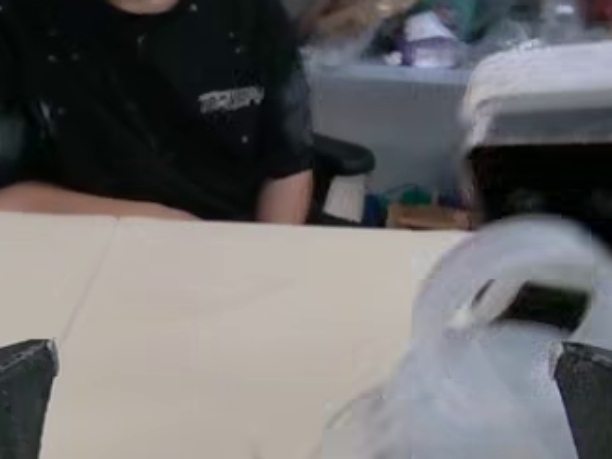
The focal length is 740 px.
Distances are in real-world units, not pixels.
Pixel (x=85, y=328) and pixel (x=562, y=88): distance?
=> roughly 16.3 inches
Distance from camera: which is greater, pixel (x=85, y=263) or pixel (x=204, y=190)?
=> pixel (x=204, y=190)
What is the distance between the camera and pixel (x=562, y=88)?
=> roughly 6.4 inches
